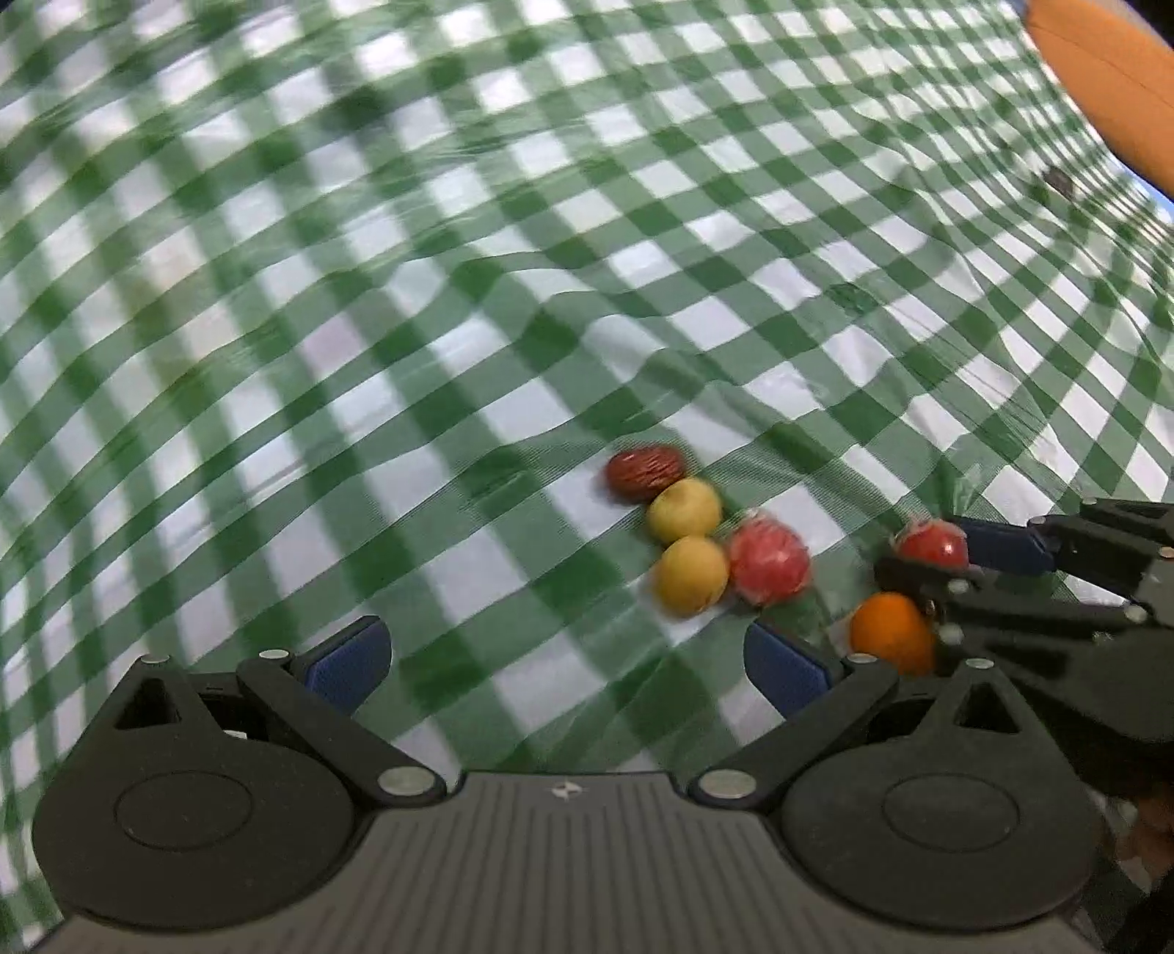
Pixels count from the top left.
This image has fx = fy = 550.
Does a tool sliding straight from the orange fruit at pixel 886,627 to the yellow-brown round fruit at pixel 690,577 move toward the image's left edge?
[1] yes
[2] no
[1]

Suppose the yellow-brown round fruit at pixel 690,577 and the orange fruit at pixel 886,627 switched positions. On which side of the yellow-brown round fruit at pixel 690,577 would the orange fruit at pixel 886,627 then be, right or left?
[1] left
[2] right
[1]

